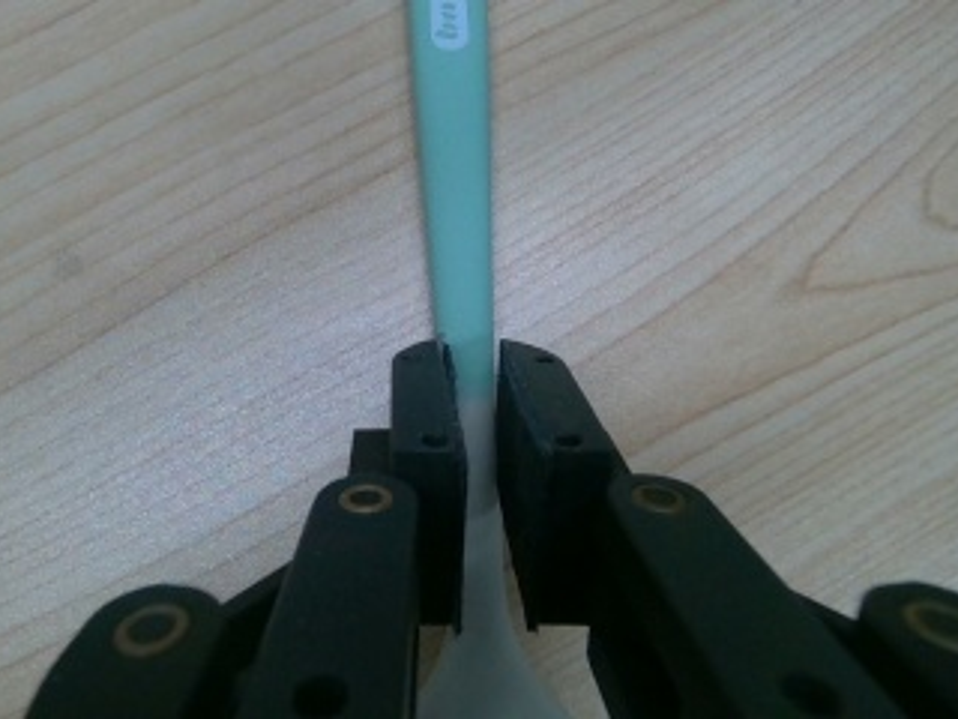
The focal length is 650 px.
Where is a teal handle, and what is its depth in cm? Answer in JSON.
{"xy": [462, 202], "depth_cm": 10.9}
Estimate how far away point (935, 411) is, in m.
0.112
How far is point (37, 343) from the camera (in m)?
0.118
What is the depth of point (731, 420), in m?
0.113
